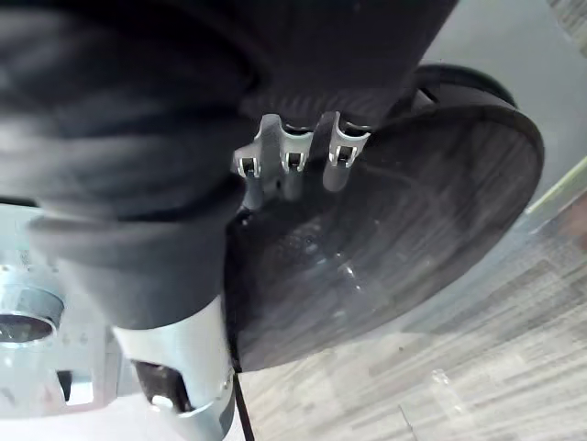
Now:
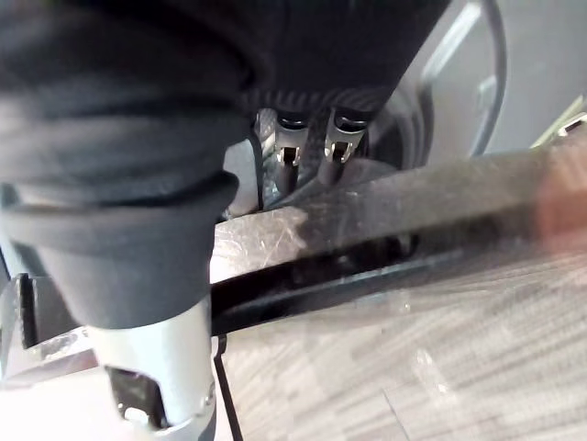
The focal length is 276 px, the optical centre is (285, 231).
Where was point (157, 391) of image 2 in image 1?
on the gripper
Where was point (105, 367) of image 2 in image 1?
on the gripper
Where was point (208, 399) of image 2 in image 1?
on the gripper
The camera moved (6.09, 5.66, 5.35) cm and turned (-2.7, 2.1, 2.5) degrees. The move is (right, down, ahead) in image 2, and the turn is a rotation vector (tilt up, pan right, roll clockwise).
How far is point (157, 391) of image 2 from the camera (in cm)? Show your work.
Same point in image 1: it moves with the camera, so can't triangulate
Depth ≈ 7.0 cm
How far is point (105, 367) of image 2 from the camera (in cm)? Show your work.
Same point in image 1: it moves with the camera, so can't triangulate
Depth ≈ 6.5 cm
